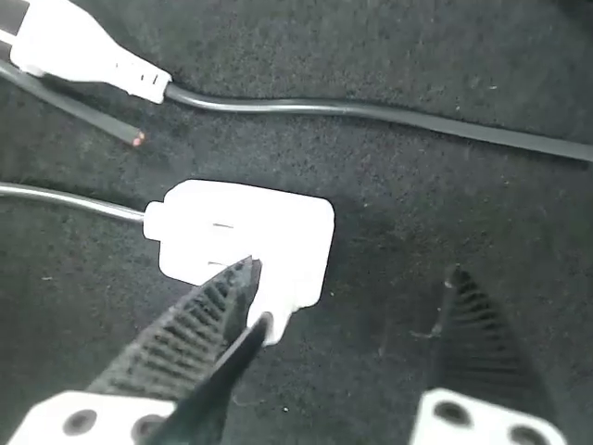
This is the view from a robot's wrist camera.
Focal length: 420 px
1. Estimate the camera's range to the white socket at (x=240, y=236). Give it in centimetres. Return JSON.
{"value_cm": 12}
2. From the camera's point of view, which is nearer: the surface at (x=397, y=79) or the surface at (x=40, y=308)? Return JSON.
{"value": "surface at (x=397, y=79)"}
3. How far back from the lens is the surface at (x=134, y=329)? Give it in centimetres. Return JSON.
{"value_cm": 14}
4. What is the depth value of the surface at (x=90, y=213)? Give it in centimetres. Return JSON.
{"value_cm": 13}
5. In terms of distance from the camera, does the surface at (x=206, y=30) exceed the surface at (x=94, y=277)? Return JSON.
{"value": false}
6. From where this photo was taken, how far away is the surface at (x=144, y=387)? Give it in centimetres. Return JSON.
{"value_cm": 8}
